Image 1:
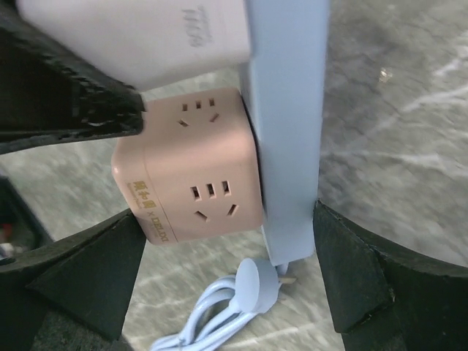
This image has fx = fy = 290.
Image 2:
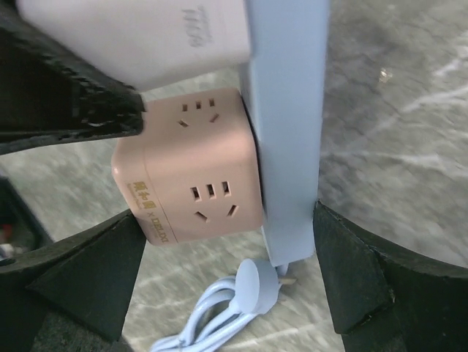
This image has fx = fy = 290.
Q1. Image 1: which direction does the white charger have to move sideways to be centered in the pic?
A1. Right

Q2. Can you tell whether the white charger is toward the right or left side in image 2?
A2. Left

